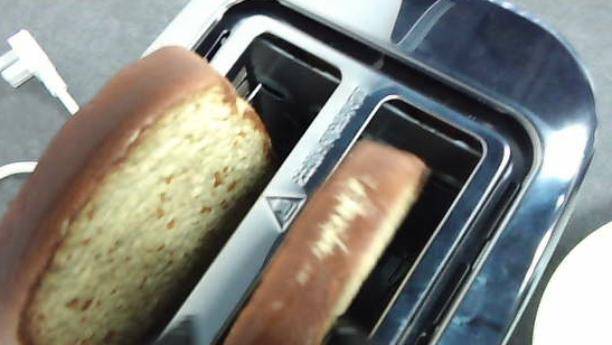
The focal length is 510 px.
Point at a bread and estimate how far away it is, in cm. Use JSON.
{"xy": [135, 194], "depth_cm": 14.3}
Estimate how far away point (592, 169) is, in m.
0.337
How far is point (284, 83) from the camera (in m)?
0.188
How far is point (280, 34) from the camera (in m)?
0.183
